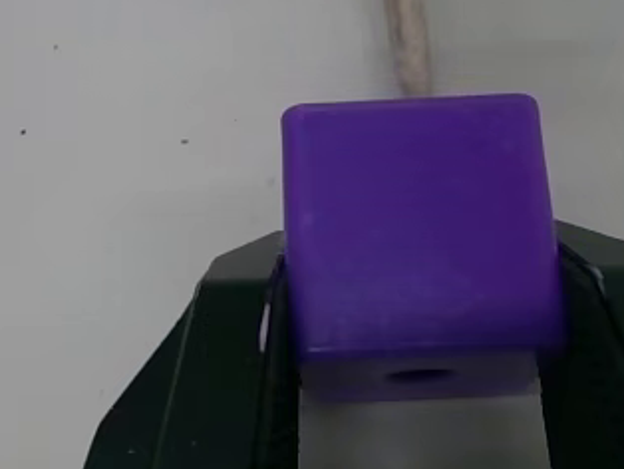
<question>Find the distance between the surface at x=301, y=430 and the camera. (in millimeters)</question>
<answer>approximately 97 millimeters</answer>
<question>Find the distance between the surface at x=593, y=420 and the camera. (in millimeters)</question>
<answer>approximately 70 millimeters</answer>
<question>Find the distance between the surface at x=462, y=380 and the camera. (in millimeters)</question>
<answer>approximately 87 millimeters</answer>
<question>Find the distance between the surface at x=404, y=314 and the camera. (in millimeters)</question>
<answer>approximately 77 millimeters</answer>
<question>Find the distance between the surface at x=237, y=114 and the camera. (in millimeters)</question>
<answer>approximately 114 millimeters</answer>
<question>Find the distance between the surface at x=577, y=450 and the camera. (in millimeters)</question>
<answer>approximately 74 millimeters</answer>
